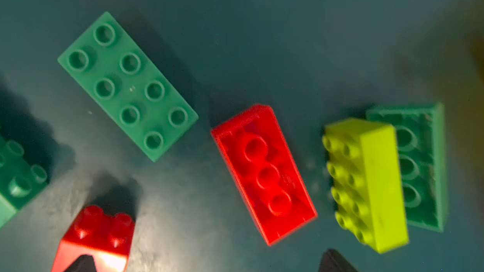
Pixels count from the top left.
How far do I need to slide sideways to line up with the red brick at pixel <264, 173>? Use a full sentence.
With respect to the gripper tips, the lateral displacement of the red brick at pixel <264, 173> is 0.033m right.

From the jaws, how far left or right is the lime brick at pixel <369, 181>? Use a full sentence.
I need to move sideways to line up with the lime brick at pixel <369, 181>, and the move is 0.086m right.

How far forward is the lime brick at pixel <369, 181>, measured from the fingertips along where the gripper points? Use a full sentence.
In the pointing direction, the distance still to close between the jaws and the lime brick at pixel <369, 181> is 0.042m.

